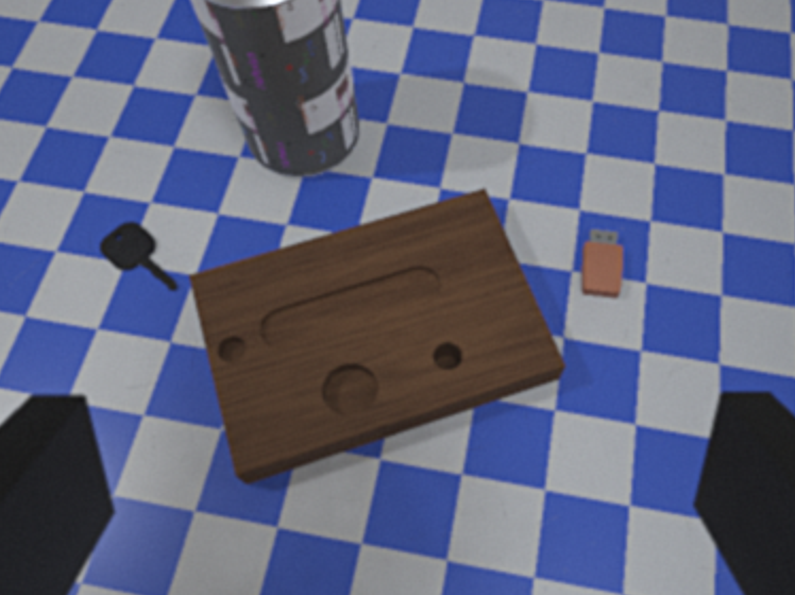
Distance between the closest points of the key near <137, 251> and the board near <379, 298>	13 mm
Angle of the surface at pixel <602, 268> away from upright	90 degrees
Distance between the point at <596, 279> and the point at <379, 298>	113 mm
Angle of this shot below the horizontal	63 degrees
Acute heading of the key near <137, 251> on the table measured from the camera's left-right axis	43 degrees
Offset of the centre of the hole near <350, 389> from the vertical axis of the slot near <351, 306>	43 mm
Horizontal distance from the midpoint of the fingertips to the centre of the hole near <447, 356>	98 mm
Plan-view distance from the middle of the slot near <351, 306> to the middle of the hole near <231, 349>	61 mm
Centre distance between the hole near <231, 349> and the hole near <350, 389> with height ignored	61 mm
